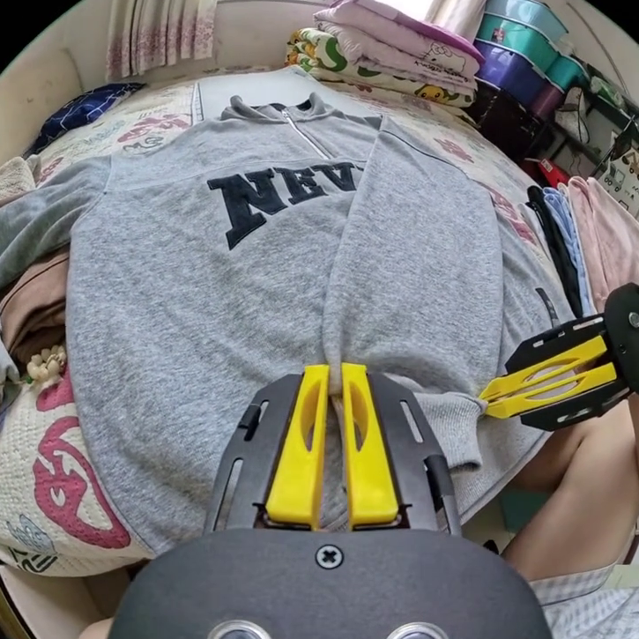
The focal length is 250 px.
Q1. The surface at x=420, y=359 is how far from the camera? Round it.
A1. Approximately 21 centimeters.

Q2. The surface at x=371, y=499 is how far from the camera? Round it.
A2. Approximately 6 centimeters.

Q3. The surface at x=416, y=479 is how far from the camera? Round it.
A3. Approximately 6 centimeters.

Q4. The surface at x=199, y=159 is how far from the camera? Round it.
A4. Approximately 36 centimeters.

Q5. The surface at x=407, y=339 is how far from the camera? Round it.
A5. Approximately 22 centimeters.

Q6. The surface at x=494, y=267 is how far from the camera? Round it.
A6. Approximately 29 centimeters.

